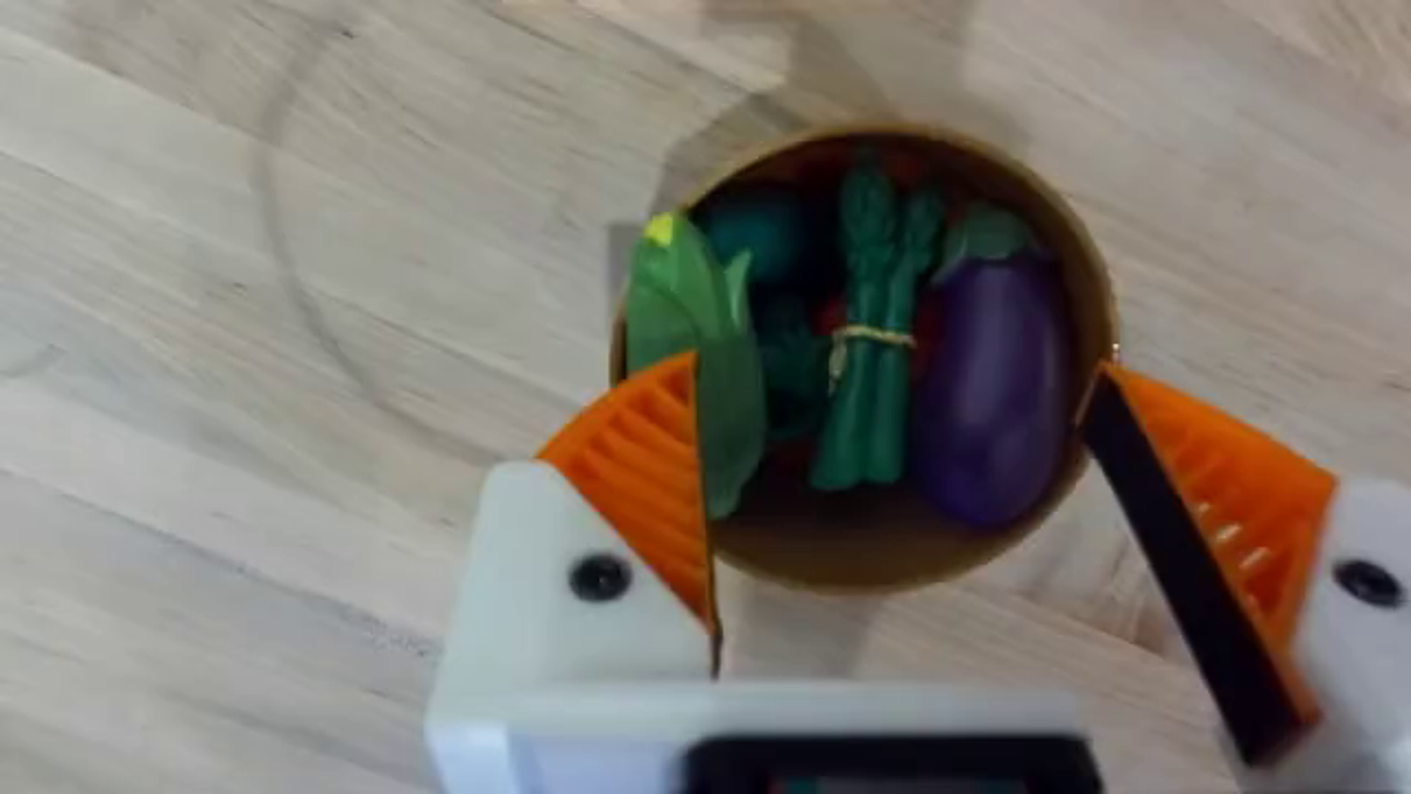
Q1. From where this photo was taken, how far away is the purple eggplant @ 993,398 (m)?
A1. 0.232 metres.

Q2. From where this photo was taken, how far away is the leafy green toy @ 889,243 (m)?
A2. 0.245 metres.

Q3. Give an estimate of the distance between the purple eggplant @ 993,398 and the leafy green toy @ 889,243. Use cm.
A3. 5.6 centimetres.

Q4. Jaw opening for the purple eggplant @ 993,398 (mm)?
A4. 42 millimetres.

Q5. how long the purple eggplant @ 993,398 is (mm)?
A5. 80 millimetres.

